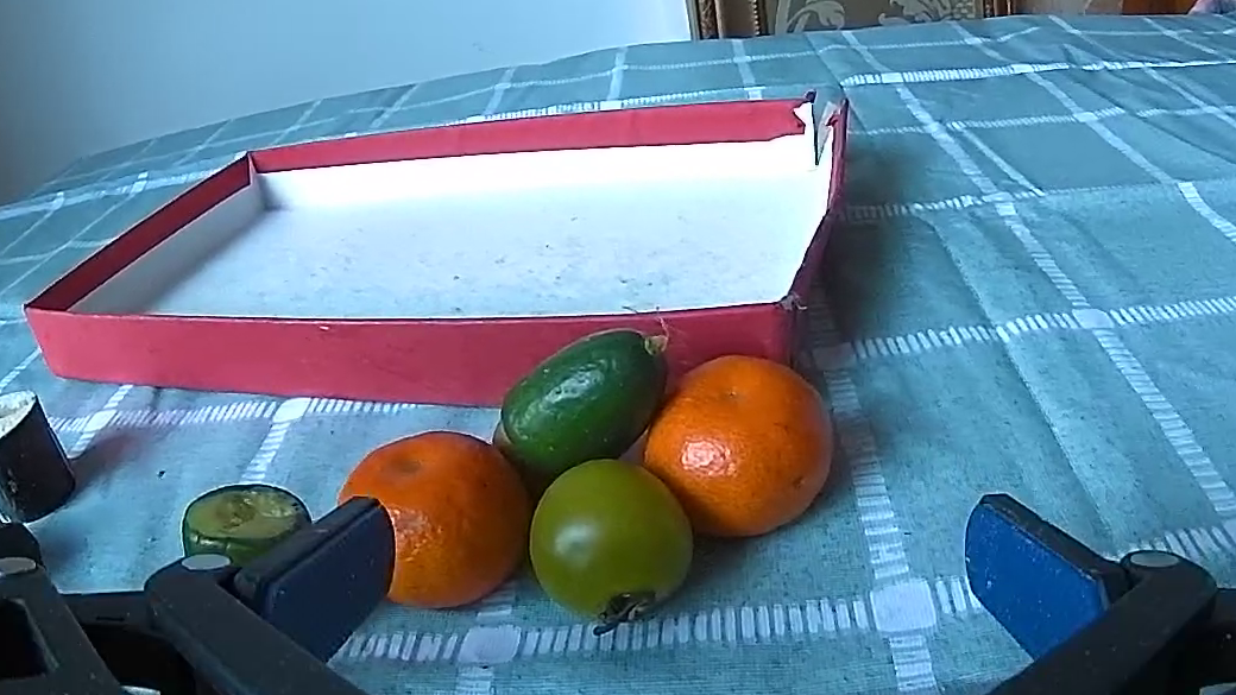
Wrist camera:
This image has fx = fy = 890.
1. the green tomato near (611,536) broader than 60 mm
no
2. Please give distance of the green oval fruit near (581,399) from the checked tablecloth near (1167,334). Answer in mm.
191 mm
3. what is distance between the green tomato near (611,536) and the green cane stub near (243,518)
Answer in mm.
Best guess: 91 mm.
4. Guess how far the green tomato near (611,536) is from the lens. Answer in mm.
I'd say 180 mm.
